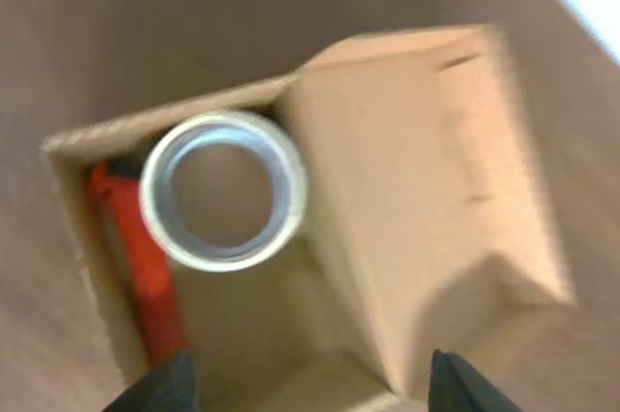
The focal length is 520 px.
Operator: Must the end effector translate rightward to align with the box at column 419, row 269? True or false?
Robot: True.
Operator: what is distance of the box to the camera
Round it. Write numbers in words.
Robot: Thirteen inches.
